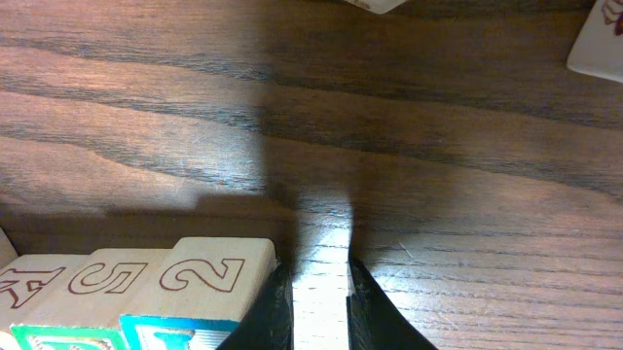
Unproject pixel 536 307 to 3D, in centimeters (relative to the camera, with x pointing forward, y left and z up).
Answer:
(9.4, -6.8, -4.0)

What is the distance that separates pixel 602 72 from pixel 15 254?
0.170m

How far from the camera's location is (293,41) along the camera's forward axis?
0.072 m

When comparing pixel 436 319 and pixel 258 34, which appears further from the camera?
pixel 436 319

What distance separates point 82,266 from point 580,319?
0.496 feet

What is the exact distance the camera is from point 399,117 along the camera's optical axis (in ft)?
0.250

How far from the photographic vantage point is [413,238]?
0.089 meters

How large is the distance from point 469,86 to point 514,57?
0.034 ft

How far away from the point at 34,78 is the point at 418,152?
10.2 centimetres

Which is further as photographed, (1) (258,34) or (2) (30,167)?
(2) (30,167)

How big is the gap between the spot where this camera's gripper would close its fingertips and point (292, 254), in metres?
0.011

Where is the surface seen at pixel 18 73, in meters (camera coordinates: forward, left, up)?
(0.082, 0.076, 0.026)

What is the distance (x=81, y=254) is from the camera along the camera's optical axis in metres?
0.106

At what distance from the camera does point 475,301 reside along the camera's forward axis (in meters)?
0.095

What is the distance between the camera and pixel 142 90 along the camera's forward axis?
8.1 centimetres

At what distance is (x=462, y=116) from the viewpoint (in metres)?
0.074

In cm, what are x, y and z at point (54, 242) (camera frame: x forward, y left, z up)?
(10.5, 8.5, -2.3)

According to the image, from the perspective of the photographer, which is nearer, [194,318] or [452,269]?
[194,318]

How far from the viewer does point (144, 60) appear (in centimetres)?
7.8

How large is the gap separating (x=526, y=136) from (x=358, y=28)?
0.047m

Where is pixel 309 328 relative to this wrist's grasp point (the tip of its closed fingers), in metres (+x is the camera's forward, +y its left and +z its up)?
(0.013, 0.000, -0.018)

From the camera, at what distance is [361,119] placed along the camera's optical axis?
77 millimetres

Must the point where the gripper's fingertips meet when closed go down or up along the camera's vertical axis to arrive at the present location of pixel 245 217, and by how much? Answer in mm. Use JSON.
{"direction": "up", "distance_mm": 22}

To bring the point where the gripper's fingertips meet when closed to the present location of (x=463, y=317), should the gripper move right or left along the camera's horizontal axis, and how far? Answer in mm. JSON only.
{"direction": "right", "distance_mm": 49}

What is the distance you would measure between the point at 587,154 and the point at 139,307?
114mm
